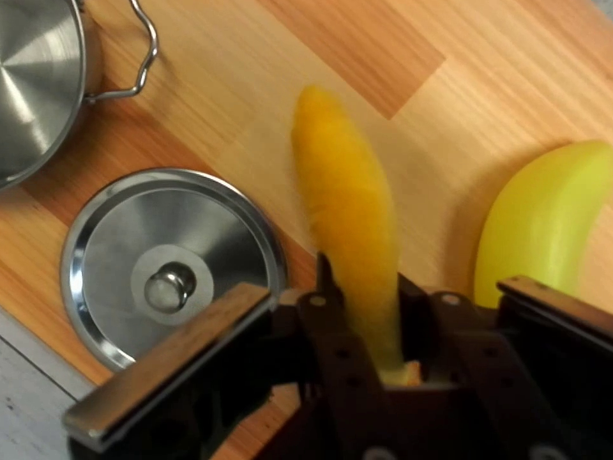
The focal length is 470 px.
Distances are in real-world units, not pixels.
Report the point-to-point distance between point (x=6, y=107) and point (x=75, y=436).
157 millimetres
Depth estimate for point (x=75, y=436), please.
78 millimetres
Point (x=6, y=107) and point (x=149, y=434): which of them is farther from the lens?
Point (x=6, y=107)
Find out if point (x=155, y=103) is farther than 300 millimetres from the camera
No
distance camera point (x=103, y=194)
191 millimetres
Along the viewing direction, how far away is point (x=32, y=250)?
200 millimetres
distance camera point (x=12, y=39)
177 millimetres
